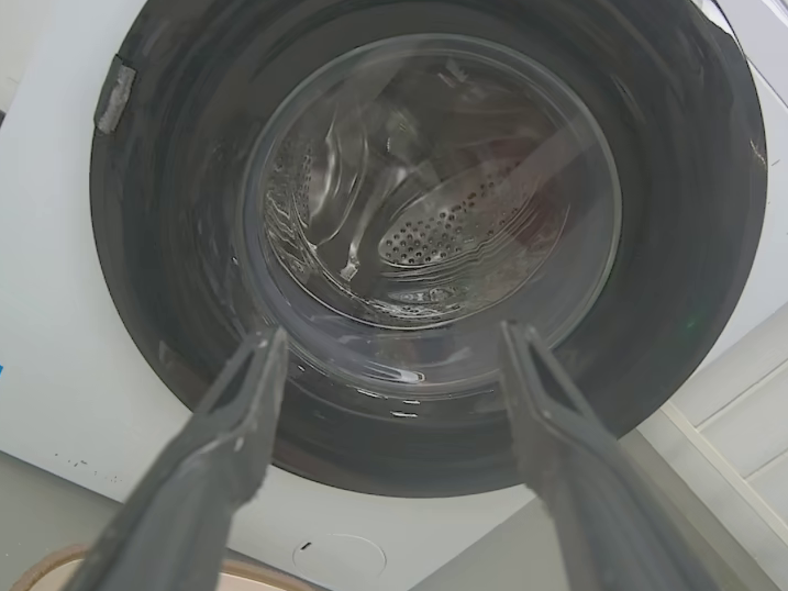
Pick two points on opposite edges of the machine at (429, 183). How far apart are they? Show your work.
Actual span ≈ 61.9 cm
Endpoints: (50, 23), (758, 322)
Span in the image = √((758 - 50)² + (322 - 23)²) = 769 px
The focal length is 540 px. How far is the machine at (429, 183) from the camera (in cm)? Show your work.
Depth = focal length × actual span / span in the image = 540 × 61.9 / 769 = 43.5 cm
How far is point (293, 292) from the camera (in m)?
0.52
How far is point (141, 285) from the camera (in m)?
0.42
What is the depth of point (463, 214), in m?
0.49
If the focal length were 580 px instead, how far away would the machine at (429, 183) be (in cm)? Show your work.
Depth = focal length × actual span / span in the image = 580 × 61.9 / 769 = 46.7 cm
